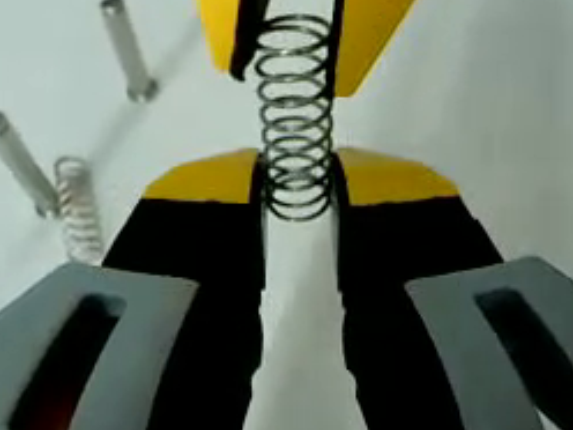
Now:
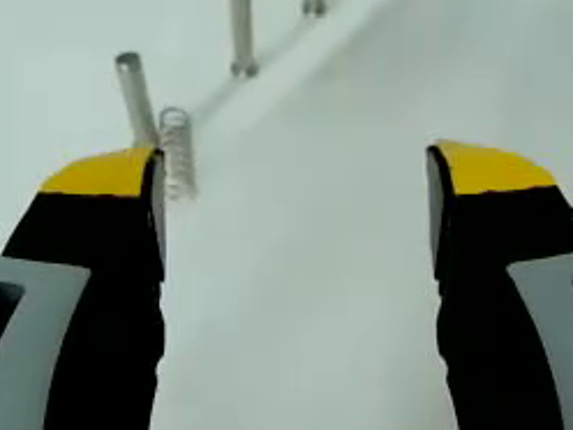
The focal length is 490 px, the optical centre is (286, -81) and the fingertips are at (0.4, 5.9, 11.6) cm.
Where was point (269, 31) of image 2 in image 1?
[164, 37]
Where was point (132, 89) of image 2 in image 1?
[9, 151]
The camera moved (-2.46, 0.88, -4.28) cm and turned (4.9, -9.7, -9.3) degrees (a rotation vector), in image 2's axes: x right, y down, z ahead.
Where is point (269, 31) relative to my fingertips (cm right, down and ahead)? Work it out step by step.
In image 1: (164, 37)
Lens distortion: too large to triangulate
Estimated depth ≈ 32.3 cm
Right of the camera = (x - centre x) × depth / focal length = (269 - 286) × 32.3 / 490 = -1.1 cm
Down from the camera = (y - centre y) × depth / focal length = (31 - (-81)) × 32.3 / 490 = 7.4 cm
From the fingertips = (right, down, depth) - fingertips = (-1.1, 7.4, 32.3) - (0.4, 5.9, 11.6) = (-1.5, 1.5, 20.7) cm
Between the fingers? no
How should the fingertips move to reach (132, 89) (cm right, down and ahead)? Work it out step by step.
In image 1: (9, 151)
Lens distortion: too large to triangulate
Estimated depth ≈ 19.7 cm
Right of the camera ≈ -6.7 cm
Down from the camera ≈ 7.4 cm
From the fingertips = (right, down, depth) - fingertips = (-6.7, 7.4, 19.7) - (0.4, 5.9, 11.6) = (-7.1, 1.5, 8.1) cm
Between the fingers? no
